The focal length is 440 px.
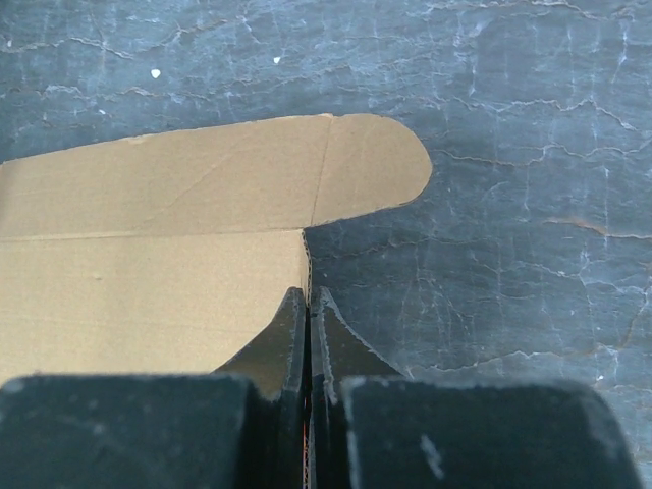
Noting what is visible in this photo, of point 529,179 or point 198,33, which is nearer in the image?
point 529,179

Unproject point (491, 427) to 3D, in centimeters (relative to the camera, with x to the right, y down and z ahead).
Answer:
(1.2, 1.3, 3.2)

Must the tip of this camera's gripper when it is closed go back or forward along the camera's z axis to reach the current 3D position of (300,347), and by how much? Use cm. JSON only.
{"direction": "back", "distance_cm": 5.5}

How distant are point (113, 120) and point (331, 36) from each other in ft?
0.586

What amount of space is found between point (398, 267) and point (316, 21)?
0.557 feet

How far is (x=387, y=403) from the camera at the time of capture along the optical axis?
0.107ft

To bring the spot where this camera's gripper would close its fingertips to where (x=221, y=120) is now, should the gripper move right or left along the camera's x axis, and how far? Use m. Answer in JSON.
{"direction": "left", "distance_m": 0.068}

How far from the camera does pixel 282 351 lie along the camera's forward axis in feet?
0.294

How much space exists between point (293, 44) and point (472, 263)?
183 millimetres

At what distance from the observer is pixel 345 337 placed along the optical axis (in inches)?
3.90

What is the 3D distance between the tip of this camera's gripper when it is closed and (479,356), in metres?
0.150

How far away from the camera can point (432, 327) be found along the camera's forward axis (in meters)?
0.264

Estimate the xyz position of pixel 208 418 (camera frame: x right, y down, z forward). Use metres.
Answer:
(-0.009, 0.013, 0.032)

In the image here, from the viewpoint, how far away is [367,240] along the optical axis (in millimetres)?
276

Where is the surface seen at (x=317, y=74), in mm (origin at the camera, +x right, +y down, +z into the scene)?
(-6, -111, 289)

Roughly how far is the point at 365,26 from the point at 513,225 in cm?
15.4

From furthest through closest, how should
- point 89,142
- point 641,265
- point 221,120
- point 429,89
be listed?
point 89,142, point 221,120, point 429,89, point 641,265

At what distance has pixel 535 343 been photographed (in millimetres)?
248

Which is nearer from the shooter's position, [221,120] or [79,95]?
[221,120]

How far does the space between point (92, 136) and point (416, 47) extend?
25.2cm

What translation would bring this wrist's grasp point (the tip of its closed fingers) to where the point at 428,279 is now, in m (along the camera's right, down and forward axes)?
(0.067, 0.004, 0.116)

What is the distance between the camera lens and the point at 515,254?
25.2 cm

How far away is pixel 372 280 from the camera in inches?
10.82

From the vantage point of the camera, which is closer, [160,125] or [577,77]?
[577,77]

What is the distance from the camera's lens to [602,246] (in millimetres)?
240

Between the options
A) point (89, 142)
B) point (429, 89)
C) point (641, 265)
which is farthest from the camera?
point (89, 142)

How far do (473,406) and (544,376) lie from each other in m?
0.248
